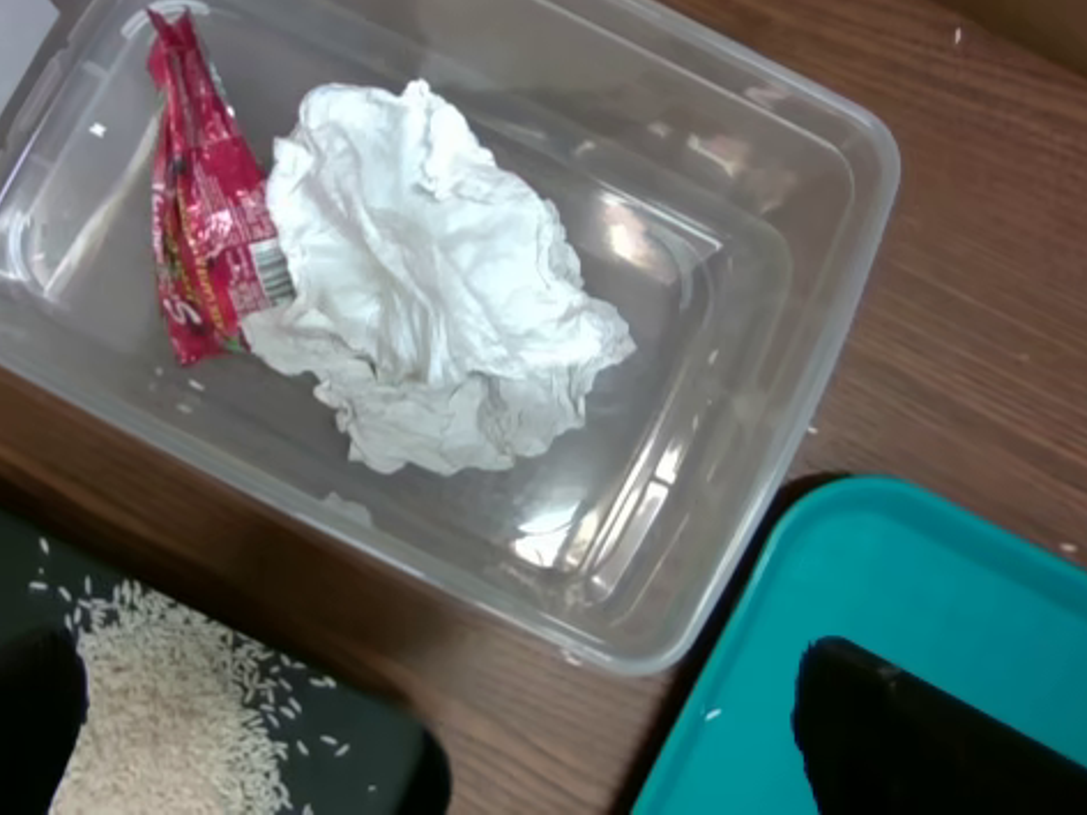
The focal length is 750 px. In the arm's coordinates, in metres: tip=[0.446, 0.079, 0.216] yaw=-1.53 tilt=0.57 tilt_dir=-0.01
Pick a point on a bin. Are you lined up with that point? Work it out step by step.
Bin: at (742, 217)
Spot straight below the gripper: (420, 545)
Offset right in the image ~ 0.138 m
Offset up in the image ~ 0.142 m
Image right, in the arm's axes = (cos(yaw), sin(yaw)) = (cos(-1.53), sin(-1.53)) = (0.041, -0.999)
Image up, in the arm's axes = (-sin(yaw), cos(yaw)) = (0.999, 0.041)
Move = offset right * image right + offset up * image up = 0.138 * (0.041, -0.999) + 0.142 * (0.999, 0.041) = (0.148, -0.132) m
Target = tip + move = (0.446, 0.079) + (0.148, -0.132) = (0.594, -0.053) m
Distance to move = sqrt(0.148**2 + (-0.132)**2) = 0.198 m
Lined up (within 0.02 m)? 0.198 >= 0.02, so no
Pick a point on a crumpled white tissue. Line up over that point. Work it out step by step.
Crumpled white tissue: at (429, 286)
Spot straight below the gripper: (420, 545)
Offset right in the image ~ 0.002 m
Offset up in the image ~ 0.101 m
Image right, in the arm's axes = (cos(yaw), sin(yaw)) = (cos(-1.53), sin(-1.53)) = (0.041, -0.999)
Image up, in the arm's axes = (-sin(yaw), cos(yaw)) = (0.999, 0.041)
Move = offset right * image right + offset up * image up = 0.002 * (0.041, -0.999) + 0.101 * (0.999, 0.041) = (0.101, 0.002) m
Target = tip + move = (0.446, 0.079) + (0.101, 0.002) = (0.547, 0.081) m
Distance to move = sqrt(0.101**2 + 0.002**2) = 0.101 m
Lined up to begin with (within 0.02 m)? 0.101 >= 0.02, so no
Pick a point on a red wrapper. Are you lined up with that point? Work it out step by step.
Red wrapper: at (201, 194)
Spot straight below the gripper: (420, 545)
Offset right in the image ~ -0.089 m
Offset up in the image ~ 0.140 m
Image right, in the arm's axes = (cos(yaw), sin(yaw)) = (cos(-1.53), sin(-1.53)) = (0.041, -0.999)
Image up, in the arm's axes = (-sin(yaw), cos(yaw)) = (0.999, 0.041)
Move = offset right * image right + offset up * image up = -0.089 * (0.041, -0.999) + 0.140 * (0.999, 0.041) = (0.136, 0.095) m
Target = tip + move = (0.446, 0.079) + (0.136, 0.095) = (0.582, 0.174) m
Distance to move = sqrt(0.136**2 + 0.095**2) = 0.166 m
Lined up (within 0.02 m)? 0.166 >= 0.02, so no
